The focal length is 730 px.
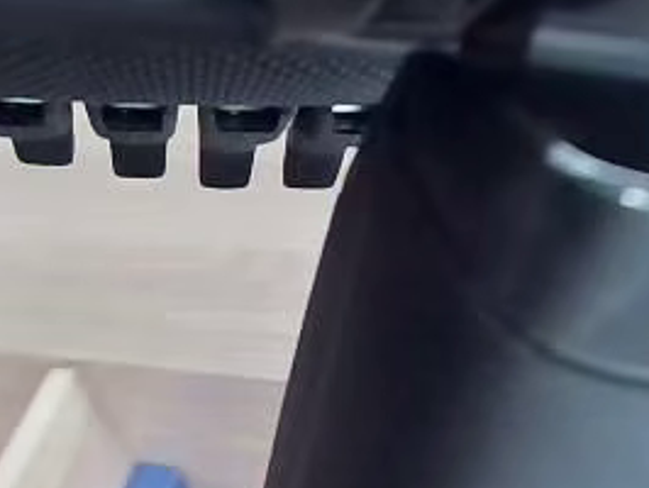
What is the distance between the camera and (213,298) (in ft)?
1.20

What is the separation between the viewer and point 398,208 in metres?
0.06

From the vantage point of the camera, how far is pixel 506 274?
0.162 ft

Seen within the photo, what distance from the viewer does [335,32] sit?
0.181 ft

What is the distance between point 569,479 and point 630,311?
0.01 metres

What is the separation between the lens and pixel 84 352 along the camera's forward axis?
0.42 meters

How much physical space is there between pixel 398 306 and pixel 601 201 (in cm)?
1.6

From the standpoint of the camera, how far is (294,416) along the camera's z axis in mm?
71

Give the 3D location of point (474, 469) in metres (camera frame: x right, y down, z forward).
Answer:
(0.010, 0.016, 0.052)

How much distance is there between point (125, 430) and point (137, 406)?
0.04 metres

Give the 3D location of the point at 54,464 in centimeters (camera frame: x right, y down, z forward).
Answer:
(-16.2, 13.4, 41.4)

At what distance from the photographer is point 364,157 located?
64 millimetres

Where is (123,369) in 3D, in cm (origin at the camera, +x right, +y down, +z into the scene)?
(-12.0, 7.5, 41.7)

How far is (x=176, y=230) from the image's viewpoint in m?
0.35

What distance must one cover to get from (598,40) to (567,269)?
15 mm

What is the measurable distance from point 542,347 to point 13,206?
361 mm

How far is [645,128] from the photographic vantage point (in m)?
0.05

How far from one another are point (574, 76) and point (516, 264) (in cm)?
1.3
